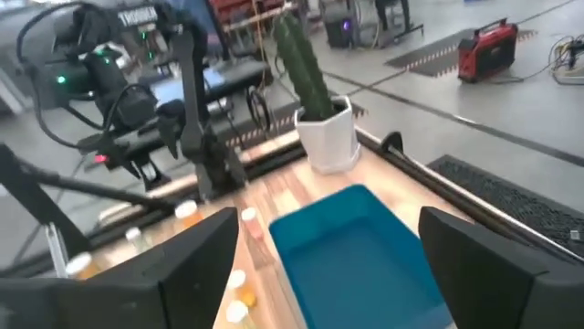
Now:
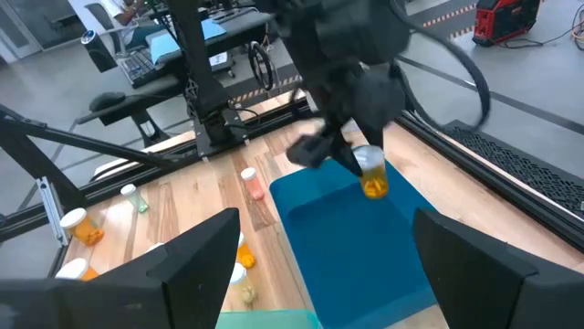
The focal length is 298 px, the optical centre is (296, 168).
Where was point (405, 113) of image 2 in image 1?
[391, 150]
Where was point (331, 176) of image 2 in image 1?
[326, 214]
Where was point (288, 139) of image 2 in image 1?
[286, 179]
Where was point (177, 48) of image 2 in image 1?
[179, 97]
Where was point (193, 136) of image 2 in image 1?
[195, 179]
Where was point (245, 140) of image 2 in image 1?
[245, 182]
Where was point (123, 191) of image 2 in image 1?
[128, 235]
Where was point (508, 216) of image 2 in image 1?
hidden
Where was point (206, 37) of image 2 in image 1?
[207, 85]
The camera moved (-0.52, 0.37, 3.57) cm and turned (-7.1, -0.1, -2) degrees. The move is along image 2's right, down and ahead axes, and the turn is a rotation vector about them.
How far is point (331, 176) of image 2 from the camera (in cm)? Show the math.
Match in image 1: (326, 214)
Lens distortion: small
Corrected for the turn = (326, 214) rotated by (7.1, 0.1, 2) degrees = (325, 178)
Shift in x = 325 - 331 = -6 px, too small to triangulate
Depth by eye ~ 51.5 cm
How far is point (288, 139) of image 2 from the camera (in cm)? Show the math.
Match in image 1: (286, 179)
Lens distortion: small
Corrected for the turn = (286, 179) rotated by (7.1, 0.1, 2) degrees = (287, 142)
Shift in y = 142 - 139 = 3 px, too small to triangulate
Depth by eye ~ 72.4 cm
